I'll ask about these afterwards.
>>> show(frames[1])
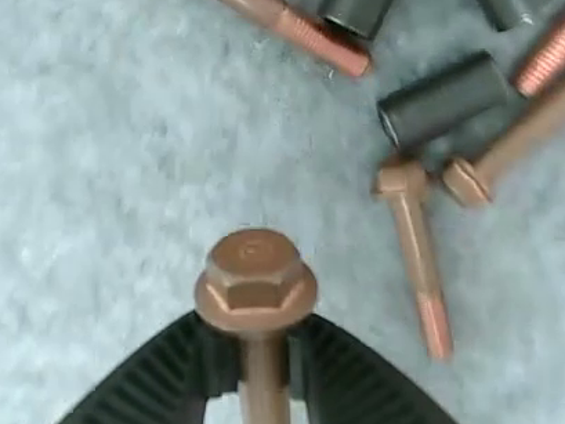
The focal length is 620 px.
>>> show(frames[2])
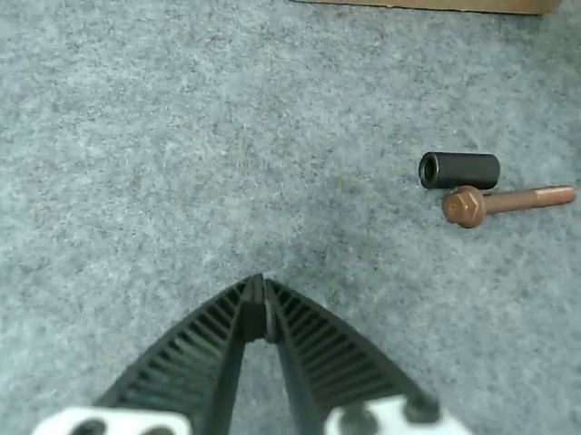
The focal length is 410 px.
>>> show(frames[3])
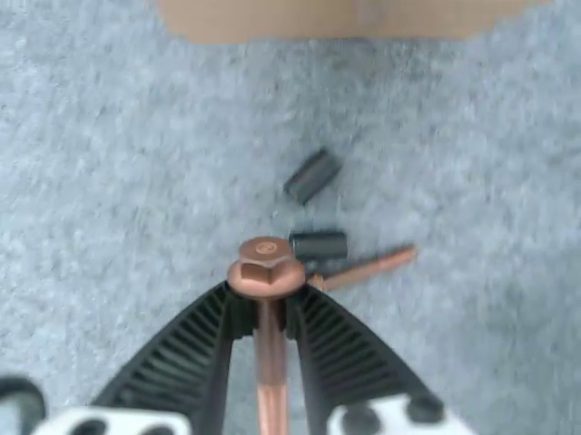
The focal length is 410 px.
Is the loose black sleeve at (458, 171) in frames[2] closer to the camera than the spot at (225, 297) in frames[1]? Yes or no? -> no
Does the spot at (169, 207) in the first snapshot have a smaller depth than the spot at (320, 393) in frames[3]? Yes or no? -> no
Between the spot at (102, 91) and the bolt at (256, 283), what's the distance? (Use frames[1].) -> approx. 106 millimeters
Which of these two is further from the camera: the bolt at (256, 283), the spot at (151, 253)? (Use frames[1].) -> the spot at (151, 253)
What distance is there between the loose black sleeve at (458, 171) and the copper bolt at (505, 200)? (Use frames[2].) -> approx. 28 millimeters
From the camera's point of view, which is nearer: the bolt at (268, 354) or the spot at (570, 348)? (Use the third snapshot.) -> the bolt at (268, 354)
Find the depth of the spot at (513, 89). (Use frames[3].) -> approx. 271 millimeters
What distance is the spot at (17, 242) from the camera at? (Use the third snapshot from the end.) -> approx. 208 millimeters
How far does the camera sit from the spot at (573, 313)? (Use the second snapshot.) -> approx. 193 millimeters
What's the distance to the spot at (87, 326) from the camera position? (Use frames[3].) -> approx. 246 millimeters
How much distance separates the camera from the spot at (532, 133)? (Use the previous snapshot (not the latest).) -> approx. 236 millimeters
